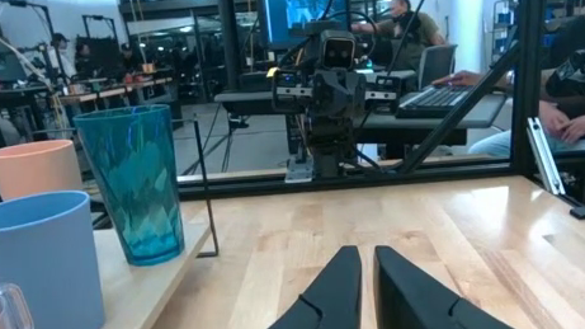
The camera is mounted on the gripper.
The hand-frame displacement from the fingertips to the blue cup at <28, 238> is 21 centimetres left, 6 centimetres down and 14 centimetres forward.
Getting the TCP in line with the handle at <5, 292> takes 20 centimetres left and 8 centimetres down.
